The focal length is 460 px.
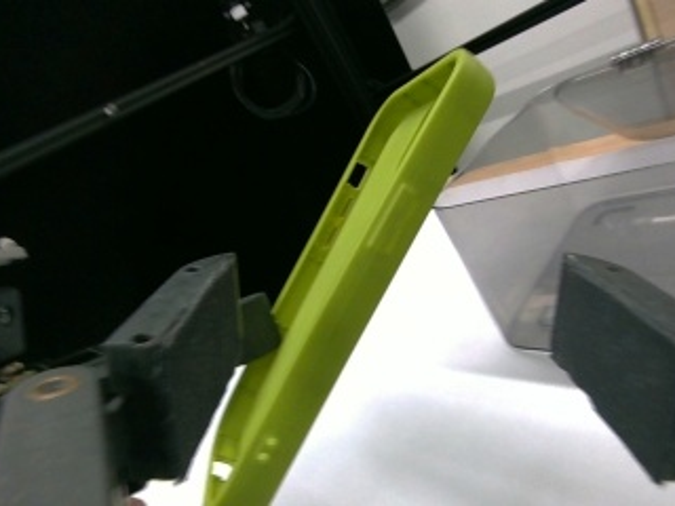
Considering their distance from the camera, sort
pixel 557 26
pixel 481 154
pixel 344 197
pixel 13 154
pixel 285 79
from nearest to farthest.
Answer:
pixel 344 197
pixel 481 154
pixel 13 154
pixel 557 26
pixel 285 79

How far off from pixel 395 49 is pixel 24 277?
3.810 feet

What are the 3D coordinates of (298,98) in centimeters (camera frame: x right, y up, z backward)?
(-12.1, 49.1, -145.4)

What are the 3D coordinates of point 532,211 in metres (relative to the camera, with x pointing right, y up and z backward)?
(0.085, 0.018, -0.196)

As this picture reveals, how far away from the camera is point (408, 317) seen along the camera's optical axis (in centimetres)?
35.4

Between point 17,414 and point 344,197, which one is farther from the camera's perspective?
point 344,197

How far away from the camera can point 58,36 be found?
1.094 metres

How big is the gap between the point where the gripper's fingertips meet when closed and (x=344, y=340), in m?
0.028

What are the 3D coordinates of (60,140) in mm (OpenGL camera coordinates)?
(-636, 260, -1071)

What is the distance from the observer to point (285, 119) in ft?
4.753

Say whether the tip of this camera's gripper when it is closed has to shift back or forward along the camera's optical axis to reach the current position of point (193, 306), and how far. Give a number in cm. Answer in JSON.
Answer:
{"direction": "back", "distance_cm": 3.6}

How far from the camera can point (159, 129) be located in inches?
48.57

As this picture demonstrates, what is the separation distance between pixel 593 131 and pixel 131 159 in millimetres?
1133

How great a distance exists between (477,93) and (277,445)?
11.7 centimetres

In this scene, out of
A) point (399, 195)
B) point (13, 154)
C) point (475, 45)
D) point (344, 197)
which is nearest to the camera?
point (399, 195)

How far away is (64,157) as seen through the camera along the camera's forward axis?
1.105 m

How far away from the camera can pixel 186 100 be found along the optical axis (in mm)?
1280

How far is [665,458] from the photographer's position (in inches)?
2.85

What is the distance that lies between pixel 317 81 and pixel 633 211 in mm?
1432

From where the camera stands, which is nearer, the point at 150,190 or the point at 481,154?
the point at 481,154

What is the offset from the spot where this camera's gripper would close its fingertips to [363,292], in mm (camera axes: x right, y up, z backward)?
(-6, -3, -16)

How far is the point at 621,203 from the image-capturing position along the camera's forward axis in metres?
0.168

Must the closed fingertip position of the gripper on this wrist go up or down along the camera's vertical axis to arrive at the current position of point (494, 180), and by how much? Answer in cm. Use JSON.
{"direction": "up", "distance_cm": 5.3}

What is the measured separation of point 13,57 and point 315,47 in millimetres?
799

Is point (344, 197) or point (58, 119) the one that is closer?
point (344, 197)

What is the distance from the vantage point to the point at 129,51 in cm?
118.0

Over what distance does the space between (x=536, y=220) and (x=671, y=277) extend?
0.181 ft
